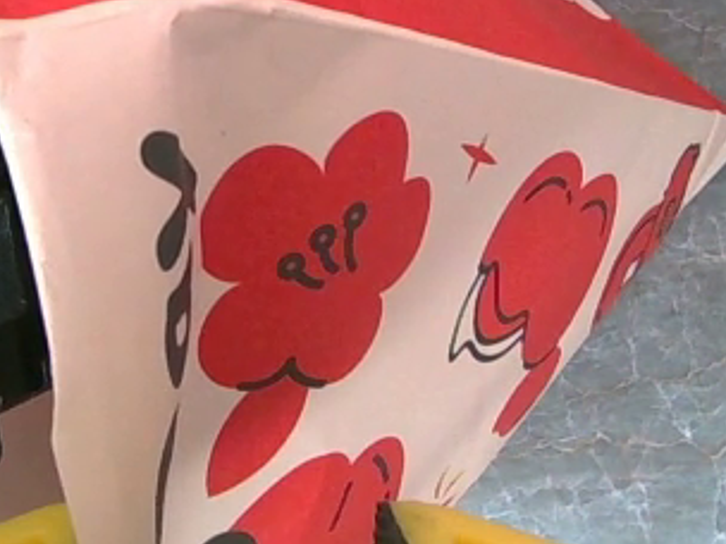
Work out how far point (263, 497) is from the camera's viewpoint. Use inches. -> The camera sees point (263, 497) at a depth of 4.3 inches.
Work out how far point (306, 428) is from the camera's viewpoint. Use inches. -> The camera sees point (306, 428) at a depth of 4.5 inches.
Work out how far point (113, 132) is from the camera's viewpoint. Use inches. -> The camera sees point (113, 132) at a depth of 2.8 inches.
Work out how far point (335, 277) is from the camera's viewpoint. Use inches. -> The camera sees point (335, 277) at a depth of 4.4 inches.
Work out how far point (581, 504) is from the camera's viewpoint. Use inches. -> The camera sees point (581, 504) at a depth of 12.6 inches.
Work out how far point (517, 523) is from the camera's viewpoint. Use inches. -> The camera sees point (517, 523) at a depth of 12.9 inches.
